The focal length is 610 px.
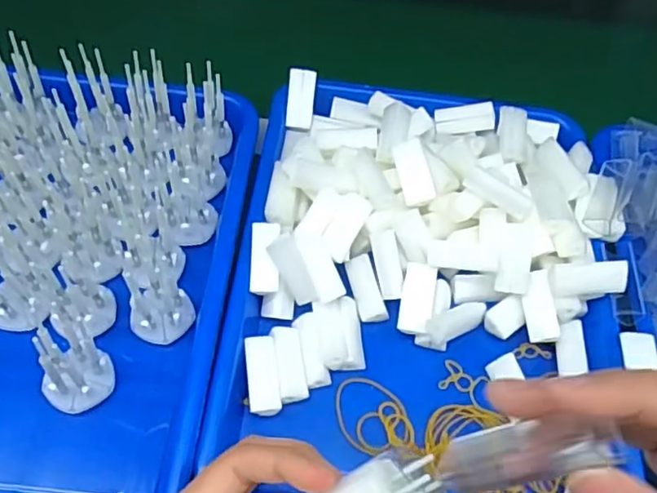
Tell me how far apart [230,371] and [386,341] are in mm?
104

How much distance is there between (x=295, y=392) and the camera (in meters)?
0.366

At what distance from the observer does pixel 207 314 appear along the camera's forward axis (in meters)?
0.376

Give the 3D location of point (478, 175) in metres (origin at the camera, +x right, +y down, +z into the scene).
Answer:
(0.099, -0.047, 0.402)

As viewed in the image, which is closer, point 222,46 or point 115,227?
point 115,227

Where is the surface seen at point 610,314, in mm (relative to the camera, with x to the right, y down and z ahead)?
(181, 44, 391)

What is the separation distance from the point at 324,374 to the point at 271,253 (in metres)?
0.082

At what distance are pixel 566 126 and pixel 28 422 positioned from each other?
0.431 meters

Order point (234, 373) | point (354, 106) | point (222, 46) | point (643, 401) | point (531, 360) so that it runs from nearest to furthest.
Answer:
point (643, 401) < point (234, 373) < point (531, 360) < point (354, 106) < point (222, 46)

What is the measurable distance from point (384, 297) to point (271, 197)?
4.04 inches

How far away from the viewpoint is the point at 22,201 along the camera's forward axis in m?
0.404

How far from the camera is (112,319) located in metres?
0.384

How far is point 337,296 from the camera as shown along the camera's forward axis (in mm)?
386

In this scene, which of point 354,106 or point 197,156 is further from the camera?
point 354,106

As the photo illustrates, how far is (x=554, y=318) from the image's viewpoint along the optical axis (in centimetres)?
38.8

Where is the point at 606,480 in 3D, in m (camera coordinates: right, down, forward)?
(0.078, 0.066, 0.171)

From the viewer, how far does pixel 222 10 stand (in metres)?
0.968

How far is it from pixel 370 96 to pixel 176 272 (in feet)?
0.689

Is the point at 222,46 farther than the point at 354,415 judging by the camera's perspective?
Yes

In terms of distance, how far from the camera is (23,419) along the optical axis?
350 mm

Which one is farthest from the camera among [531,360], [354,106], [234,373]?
[354,106]

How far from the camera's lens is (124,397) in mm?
365

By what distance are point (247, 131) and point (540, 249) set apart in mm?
227
